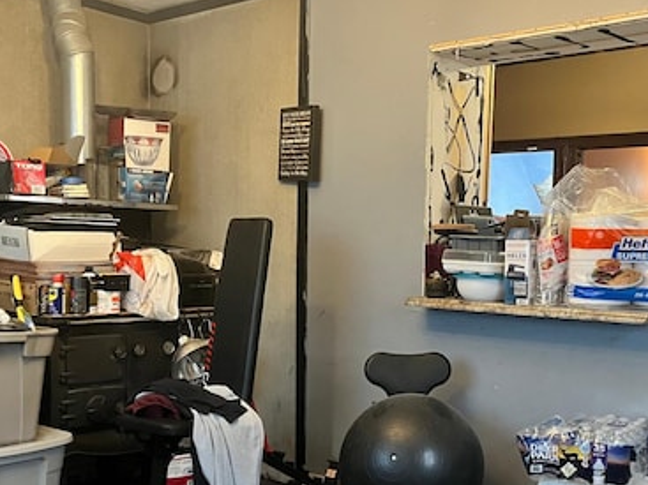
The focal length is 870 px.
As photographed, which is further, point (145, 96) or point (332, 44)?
point (145, 96)

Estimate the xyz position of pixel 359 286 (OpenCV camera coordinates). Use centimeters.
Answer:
(17, 21, 418)

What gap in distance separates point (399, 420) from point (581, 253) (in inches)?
37.4

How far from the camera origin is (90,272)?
4.31 meters

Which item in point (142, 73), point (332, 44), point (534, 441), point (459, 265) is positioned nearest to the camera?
point (534, 441)

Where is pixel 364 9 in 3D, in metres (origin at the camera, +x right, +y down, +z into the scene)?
(0.20, -1.10, 4.17)

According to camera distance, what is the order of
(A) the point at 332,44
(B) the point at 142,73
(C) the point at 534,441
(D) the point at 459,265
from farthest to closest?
(B) the point at 142,73
(A) the point at 332,44
(D) the point at 459,265
(C) the point at 534,441

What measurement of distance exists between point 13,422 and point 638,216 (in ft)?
8.32

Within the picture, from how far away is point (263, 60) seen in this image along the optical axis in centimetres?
471

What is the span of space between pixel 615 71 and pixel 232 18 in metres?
3.26

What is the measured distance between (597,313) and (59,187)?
2756mm

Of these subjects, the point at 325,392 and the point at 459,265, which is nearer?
the point at 459,265

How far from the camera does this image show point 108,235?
4409 millimetres

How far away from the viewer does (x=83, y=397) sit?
4161 mm

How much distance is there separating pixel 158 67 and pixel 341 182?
1.67 metres

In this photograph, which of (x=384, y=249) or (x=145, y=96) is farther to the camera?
(x=145, y=96)

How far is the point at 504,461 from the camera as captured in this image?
3603 millimetres

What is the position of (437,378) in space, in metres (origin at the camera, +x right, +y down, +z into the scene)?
(0.46, 0.55, 3.45)

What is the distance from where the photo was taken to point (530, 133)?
7.08m

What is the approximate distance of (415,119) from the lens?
12.9 feet

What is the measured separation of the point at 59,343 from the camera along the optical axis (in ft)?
13.4

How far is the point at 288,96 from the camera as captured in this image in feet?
15.0

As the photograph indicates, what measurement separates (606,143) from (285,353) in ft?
11.5
